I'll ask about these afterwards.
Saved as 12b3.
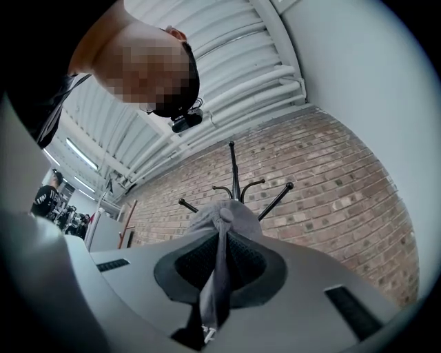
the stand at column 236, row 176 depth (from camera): 40 cm
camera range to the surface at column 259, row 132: 102 cm
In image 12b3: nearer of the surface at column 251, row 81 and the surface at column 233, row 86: The surface at column 251, row 81
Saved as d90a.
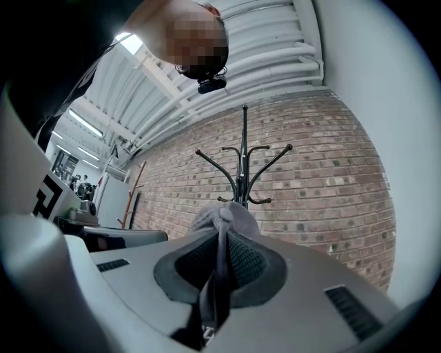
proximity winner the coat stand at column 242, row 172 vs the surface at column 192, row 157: The coat stand at column 242, row 172
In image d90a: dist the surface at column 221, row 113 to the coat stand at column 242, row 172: 114 cm
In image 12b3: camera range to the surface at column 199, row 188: 95 cm
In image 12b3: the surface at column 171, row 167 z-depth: 166 cm
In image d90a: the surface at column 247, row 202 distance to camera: 35 cm
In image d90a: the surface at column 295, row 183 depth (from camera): 53 cm
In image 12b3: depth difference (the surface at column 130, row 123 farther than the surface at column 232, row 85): 31 cm
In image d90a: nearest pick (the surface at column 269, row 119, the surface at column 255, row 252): The surface at column 255, row 252
